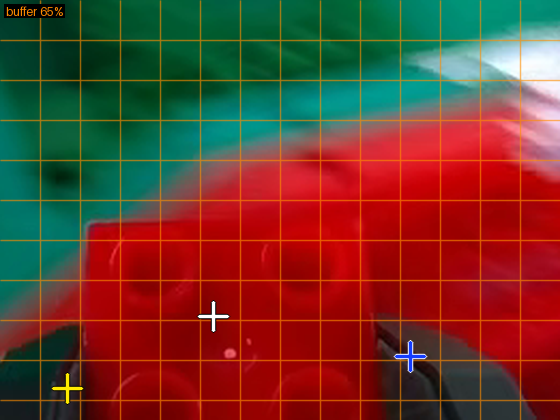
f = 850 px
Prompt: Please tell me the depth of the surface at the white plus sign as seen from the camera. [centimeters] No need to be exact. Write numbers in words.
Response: nine centimetres

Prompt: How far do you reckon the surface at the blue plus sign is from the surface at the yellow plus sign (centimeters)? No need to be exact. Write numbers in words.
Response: three centimetres

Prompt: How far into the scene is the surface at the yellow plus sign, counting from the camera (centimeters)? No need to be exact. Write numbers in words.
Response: eight centimetres

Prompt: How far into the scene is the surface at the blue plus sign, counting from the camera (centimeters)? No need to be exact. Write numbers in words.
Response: eight centimetres

